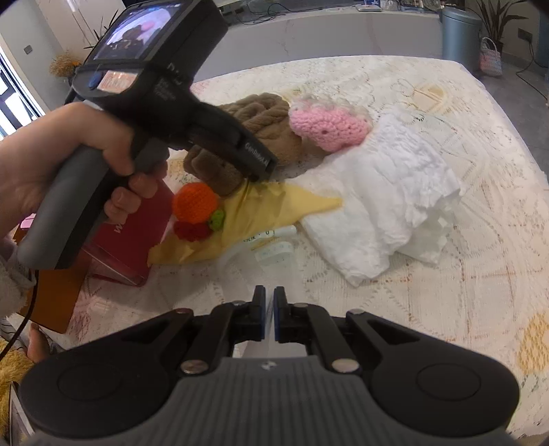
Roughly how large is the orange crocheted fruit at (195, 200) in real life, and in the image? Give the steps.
Actual span ≈ 3.8 cm
Endpoints: (195, 182), (195, 223)
Span in the image = 223 - 182 = 41 px
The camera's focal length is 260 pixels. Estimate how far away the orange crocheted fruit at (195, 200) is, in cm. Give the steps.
Depth = focal length × actual span / span in the image = 260 × 3.8 / 41 = 24.1 cm
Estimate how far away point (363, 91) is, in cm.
31.2
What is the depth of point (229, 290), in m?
0.203
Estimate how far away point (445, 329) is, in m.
0.141
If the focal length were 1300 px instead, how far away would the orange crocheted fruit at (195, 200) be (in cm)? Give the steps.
Depth = focal length × actual span / span in the image = 1300 × 3.8 / 41 = 120.5 cm
